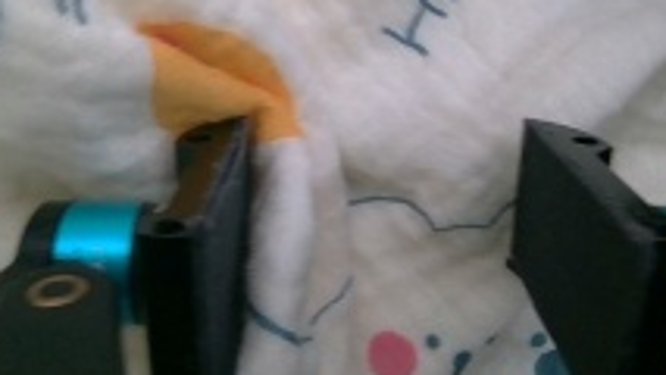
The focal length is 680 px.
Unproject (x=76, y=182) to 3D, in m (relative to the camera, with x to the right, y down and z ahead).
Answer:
(-0.035, -0.001, 0.092)

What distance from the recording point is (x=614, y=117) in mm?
114

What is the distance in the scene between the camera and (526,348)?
115 mm

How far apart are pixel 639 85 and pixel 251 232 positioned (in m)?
0.068

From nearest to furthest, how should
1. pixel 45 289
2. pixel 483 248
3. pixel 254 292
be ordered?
pixel 45 289 → pixel 254 292 → pixel 483 248

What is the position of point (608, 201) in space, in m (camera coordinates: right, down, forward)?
(0.032, 0.002, 0.079)

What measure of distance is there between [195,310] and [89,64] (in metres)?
0.035

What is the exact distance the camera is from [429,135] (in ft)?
0.336

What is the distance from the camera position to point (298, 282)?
0.300 feet

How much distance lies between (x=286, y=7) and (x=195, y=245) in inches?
1.79

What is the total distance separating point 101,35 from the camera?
85 mm

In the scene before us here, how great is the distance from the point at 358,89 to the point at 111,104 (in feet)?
0.119

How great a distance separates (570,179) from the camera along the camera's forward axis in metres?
0.087

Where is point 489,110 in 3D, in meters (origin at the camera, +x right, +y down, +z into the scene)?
(0.024, -0.012, 0.106)

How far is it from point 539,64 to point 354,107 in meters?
0.032

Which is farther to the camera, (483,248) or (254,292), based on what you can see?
(483,248)

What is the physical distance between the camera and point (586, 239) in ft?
0.270

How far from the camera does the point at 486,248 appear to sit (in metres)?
0.111

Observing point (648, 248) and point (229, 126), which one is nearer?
point (648, 248)

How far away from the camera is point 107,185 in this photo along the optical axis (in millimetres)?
92

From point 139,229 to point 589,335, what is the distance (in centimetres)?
5.3

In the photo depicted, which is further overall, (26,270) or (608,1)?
(608,1)

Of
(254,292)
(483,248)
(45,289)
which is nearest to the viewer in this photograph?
(45,289)
